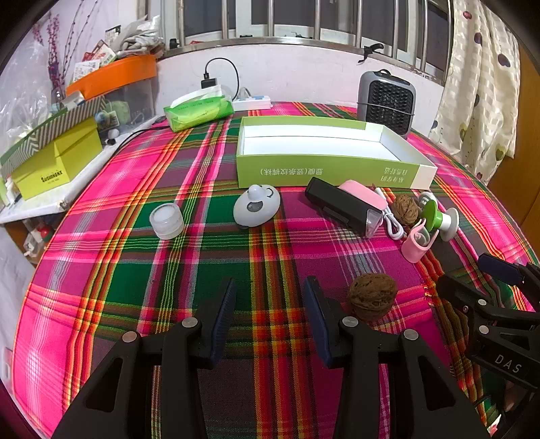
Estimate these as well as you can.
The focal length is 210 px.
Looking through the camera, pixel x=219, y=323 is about 78 millimeters away.
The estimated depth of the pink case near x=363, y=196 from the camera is 161 millimeters.
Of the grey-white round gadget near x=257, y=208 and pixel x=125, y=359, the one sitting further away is the grey-white round gadget near x=257, y=208.
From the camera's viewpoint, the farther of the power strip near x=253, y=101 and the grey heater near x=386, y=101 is the power strip.
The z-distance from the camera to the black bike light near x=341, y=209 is 152 millimeters.
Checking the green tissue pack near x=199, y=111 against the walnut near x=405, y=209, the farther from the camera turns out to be the green tissue pack.
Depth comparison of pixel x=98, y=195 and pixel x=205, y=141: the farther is pixel x=205, y=141.
